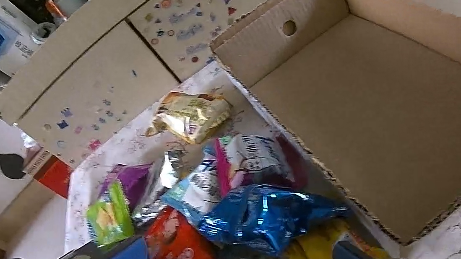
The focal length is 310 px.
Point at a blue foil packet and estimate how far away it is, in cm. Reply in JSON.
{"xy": [261, 218], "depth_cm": 20.0}
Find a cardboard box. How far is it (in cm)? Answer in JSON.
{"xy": [398, 95], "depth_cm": 27.4}
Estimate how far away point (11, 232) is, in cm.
116.7
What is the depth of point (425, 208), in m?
0.213
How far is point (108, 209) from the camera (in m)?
0.351
